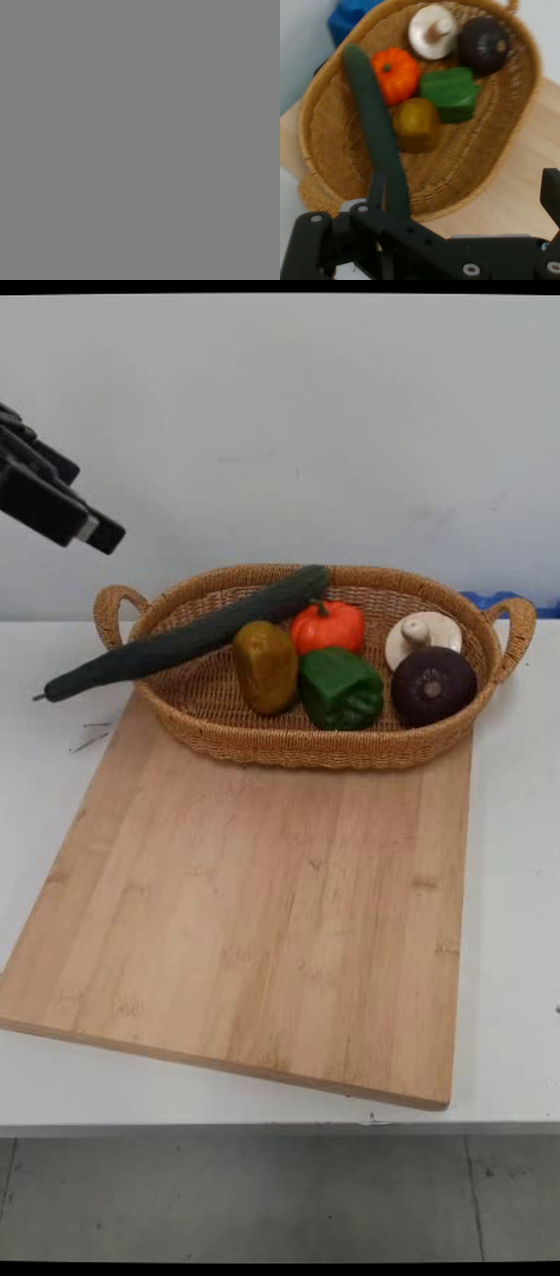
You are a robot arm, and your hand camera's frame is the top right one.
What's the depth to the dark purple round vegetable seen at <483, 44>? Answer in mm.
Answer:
Somewhere near 485 mm.
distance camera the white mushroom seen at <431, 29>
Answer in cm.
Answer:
50.9 cm.
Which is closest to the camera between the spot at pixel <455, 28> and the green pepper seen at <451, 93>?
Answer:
the green pepper seen at <451, 93>
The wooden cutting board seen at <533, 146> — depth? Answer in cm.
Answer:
About 50.7 cm.
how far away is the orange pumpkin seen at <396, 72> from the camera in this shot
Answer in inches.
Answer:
Its depth is about 19.0 in.
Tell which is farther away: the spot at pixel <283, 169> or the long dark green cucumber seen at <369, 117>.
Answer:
The more distant is the spot at pixel <283, 169>.
